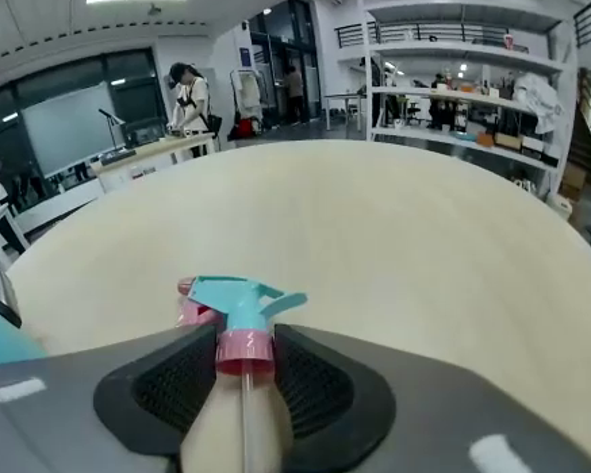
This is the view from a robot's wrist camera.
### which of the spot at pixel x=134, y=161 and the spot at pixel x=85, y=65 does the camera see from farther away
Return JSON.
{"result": "spot at pixel x=85, y=65"}

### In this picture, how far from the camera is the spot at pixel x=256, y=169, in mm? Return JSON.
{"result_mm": 466}

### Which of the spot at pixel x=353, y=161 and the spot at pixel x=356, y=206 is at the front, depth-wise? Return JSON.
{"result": "spot at pixel x=356, y=206"}

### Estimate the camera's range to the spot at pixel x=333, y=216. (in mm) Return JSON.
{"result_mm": 288}

